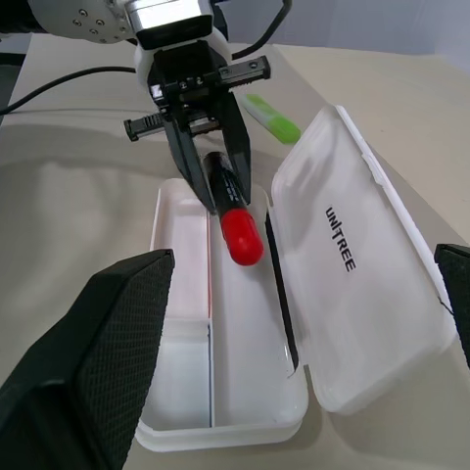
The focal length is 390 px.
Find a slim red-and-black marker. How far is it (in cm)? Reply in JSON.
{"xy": [240, 232], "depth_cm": 21.1}
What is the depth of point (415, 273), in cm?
15.8
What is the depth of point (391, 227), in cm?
18.1
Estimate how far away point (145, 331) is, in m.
0.080
